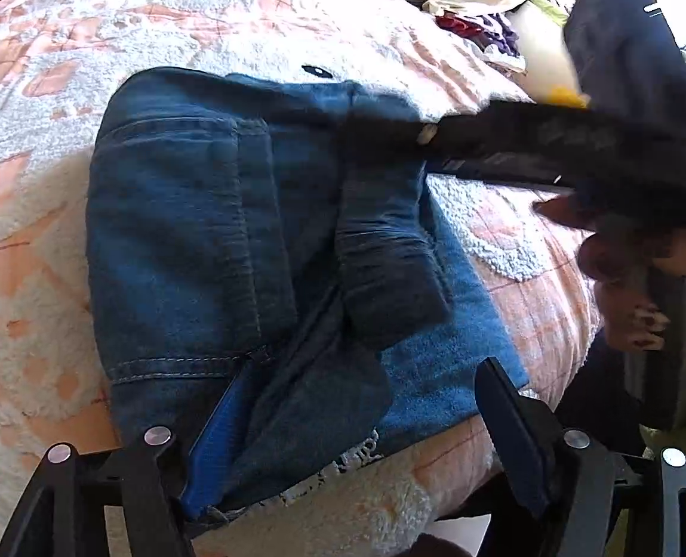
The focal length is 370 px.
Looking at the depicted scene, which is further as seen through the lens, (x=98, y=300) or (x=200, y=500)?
(x=98, y=300)

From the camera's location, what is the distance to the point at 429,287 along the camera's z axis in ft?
0.383

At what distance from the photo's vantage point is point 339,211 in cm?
13.3

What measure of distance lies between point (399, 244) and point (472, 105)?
31.5cm

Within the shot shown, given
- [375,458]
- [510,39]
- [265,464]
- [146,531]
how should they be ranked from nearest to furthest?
[146,531], [265,464], [375,458], [510,39]

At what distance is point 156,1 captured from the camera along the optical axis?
330 millimetres

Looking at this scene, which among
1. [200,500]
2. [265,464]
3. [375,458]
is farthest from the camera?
[375,458]

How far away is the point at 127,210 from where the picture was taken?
113 millimetres

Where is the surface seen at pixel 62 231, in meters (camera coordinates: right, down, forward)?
(-0.132, -0.022, 0.135)

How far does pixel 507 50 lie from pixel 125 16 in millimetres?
1514

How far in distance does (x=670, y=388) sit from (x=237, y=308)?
18.7 cm

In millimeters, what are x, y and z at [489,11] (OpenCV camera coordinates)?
(630, -1190, 1219)

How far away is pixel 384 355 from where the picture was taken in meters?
0.156

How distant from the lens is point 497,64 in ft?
3.942

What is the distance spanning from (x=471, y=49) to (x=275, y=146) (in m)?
1.492

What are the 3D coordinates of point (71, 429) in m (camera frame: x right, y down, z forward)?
(-0.105, 0.058, 0.103)

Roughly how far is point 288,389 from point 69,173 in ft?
0.545

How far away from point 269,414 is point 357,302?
0.146 feet

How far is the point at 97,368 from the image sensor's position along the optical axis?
11.9 cm

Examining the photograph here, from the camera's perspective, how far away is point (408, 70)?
1.218 feet

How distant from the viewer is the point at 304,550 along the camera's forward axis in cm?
12.8

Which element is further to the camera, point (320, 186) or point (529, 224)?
point (529, 224)

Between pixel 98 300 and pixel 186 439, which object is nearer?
pixel 186 439
